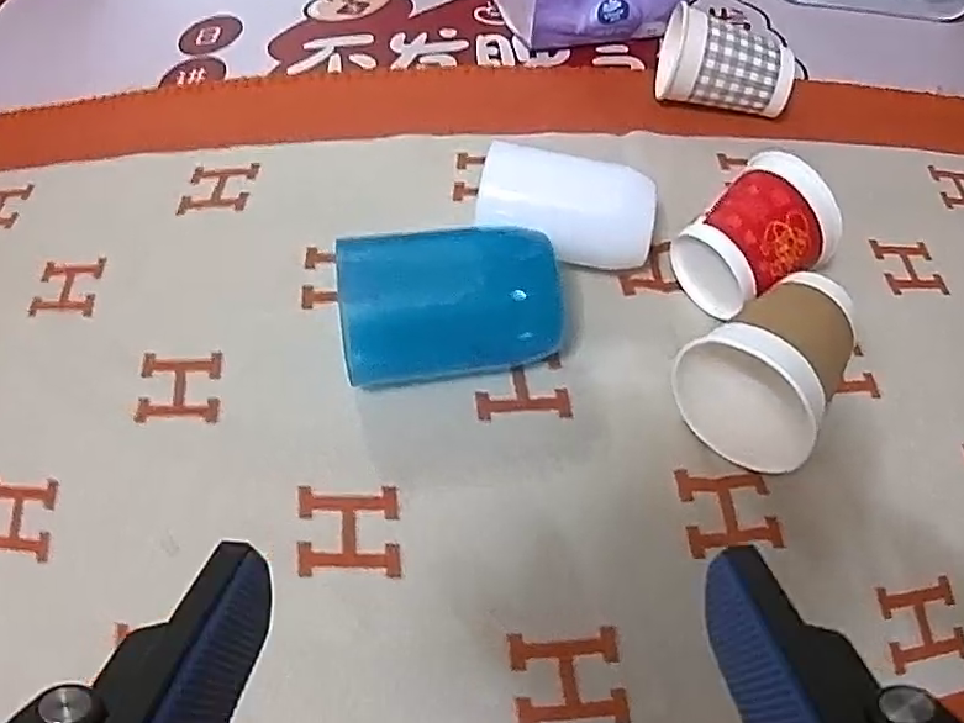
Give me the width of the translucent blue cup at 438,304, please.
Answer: ~7.2 cm.
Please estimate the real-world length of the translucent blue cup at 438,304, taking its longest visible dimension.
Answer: ~10.8 cm.
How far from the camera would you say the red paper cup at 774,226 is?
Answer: ~38.1 cm.
